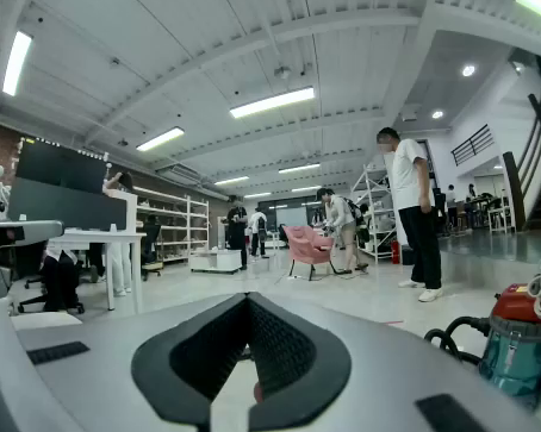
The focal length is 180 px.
Query: How far do you reckon the surface at column 135, row 127 is from the shelves at column 176, row 225 in meters? Round it. Reply in plain English.
Result: Roughly 2.9 metres.
Query: Of the shelves at column 176, row 225 and the surface at column 98, row 249, which sits deeper in the scene? Reply in plain English.
Result: The shelves at column 176, row 225 is farther.
Query: Relative to the surface at column 135, row 127, how far back does the surface at column 197, row 164 sit in meters? Round it. Reply in plain English.
Result: 2.1 metres more distance.
Query: Determine the additional camera distance of the surface at column 371, row 177 over the surface at column 217, row 274. (in meters) Round it. Reply in plain English.
Result: Just about 0.5 metres.
Query: Please tell me the depth of the surface at column 228, row 288 as seen from the camera. (in meters) Round it. Reply in plain English.
Result: 2.4 metres.
